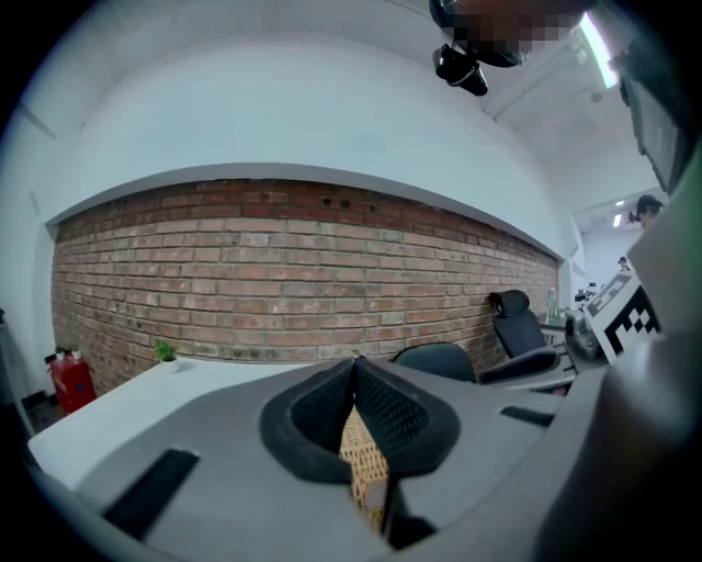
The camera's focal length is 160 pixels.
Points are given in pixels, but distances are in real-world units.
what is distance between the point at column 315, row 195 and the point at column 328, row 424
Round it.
Roughly 67 cm.
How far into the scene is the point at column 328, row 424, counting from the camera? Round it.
I'd say 7 cm.
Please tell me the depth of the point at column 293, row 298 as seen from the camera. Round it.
I'd say 55 cm.
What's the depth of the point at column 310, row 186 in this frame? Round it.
Estimated at 59 cm.
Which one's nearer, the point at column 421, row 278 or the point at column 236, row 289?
Pretty sure it's the point at column 236, row 289.
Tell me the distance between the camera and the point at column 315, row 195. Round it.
Close to 59 cm.
